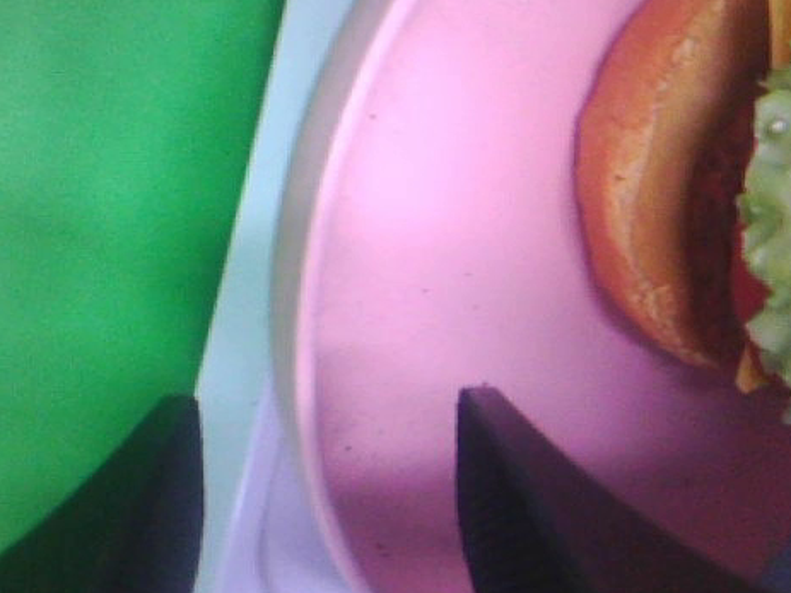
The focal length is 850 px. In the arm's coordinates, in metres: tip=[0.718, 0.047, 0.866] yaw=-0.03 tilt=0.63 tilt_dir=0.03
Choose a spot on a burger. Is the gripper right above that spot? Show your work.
Burger: at (725, 152)
Spot straight below the gripper: (75, 259)
Error right in the picture ~ 0.117 m
Error up in the picture ~ 0.025 m
Picture right, in the arm's axes = (cos(yaw), sin(yaw)) = (cos(-0.03), sin(-0.03)) = (1.000, -0.030)
Picture up, in the arm's axes = (-sin(yaw), cos(yaw)) = (0.030, 1.000)
Move = error right * picture right + error up * picture up = 0.117 * (1.000, -0.030) + 0.025 * (0.030, 1.000) = (0.118, 0.021) m
Target = tip + move = (0.718, 0.047) + (0.118, 0.021) = (0.836, 0.068) m
Distance to move = sqrt(0.118**2 + 0.021**2) = 0.120 m
Lined up (within 0.02 m)? 0.120 >= 0.02, so no
